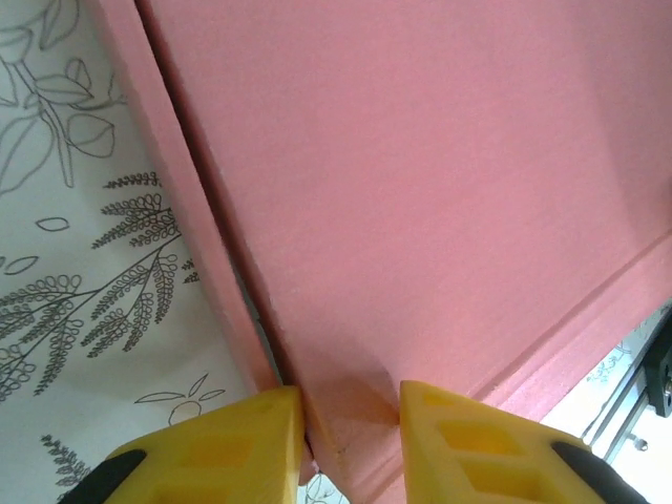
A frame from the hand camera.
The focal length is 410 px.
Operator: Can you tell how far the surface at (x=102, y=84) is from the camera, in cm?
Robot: 8.7
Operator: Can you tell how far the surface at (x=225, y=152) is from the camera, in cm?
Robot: 8.8
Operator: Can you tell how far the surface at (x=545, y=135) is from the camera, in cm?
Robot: 13.6
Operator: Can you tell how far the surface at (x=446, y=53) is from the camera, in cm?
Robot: 11.7
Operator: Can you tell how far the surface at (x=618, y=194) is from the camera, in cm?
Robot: 15.1
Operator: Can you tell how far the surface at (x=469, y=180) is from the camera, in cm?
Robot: 12.1
